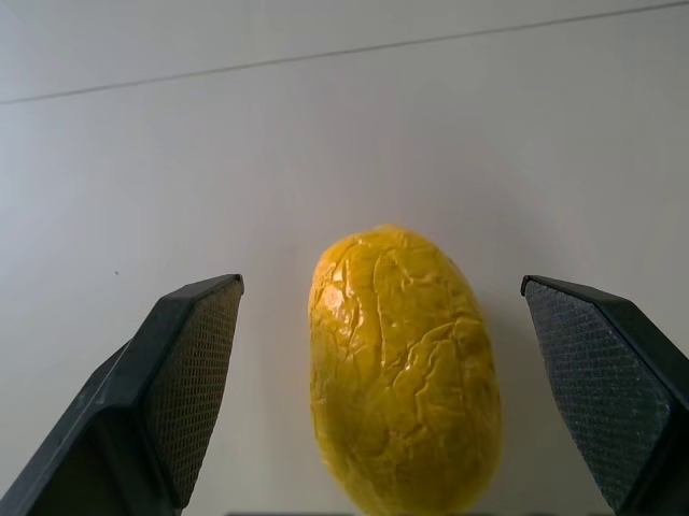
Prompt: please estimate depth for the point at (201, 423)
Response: approximately 8 centimeters

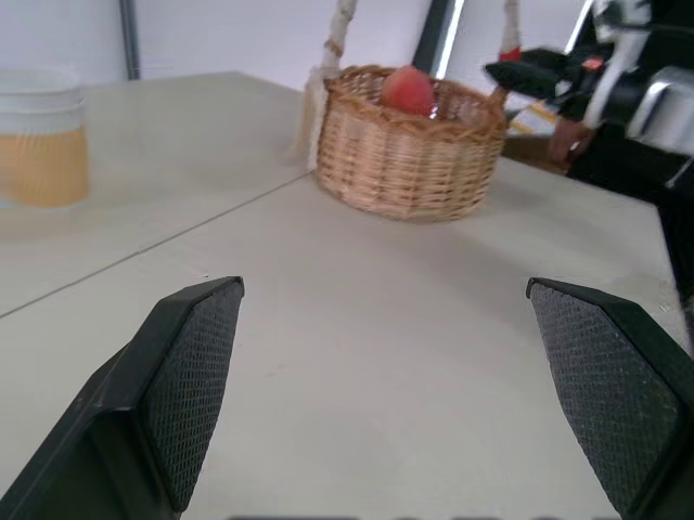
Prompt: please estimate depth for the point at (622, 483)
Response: approximately 7 centimeters

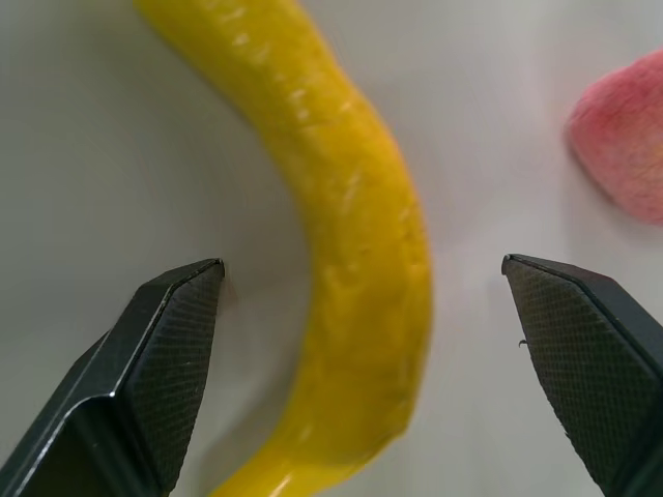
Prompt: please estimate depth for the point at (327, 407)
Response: approximately 8 centimeters

